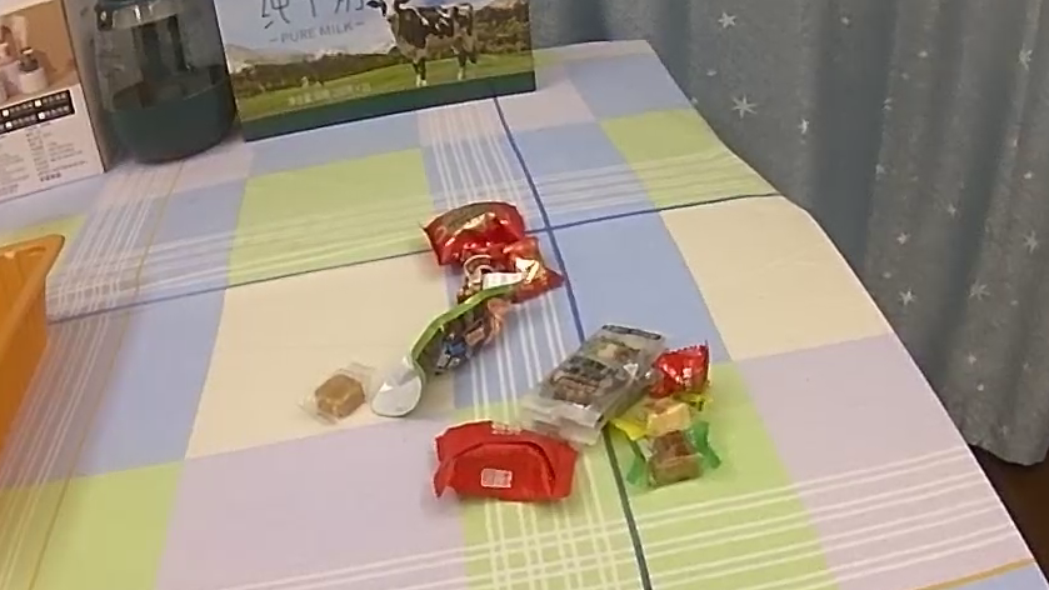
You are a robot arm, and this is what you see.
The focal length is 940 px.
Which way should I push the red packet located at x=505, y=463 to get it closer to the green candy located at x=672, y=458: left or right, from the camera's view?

right

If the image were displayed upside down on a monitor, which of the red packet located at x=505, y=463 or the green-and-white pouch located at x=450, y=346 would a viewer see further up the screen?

the red packet

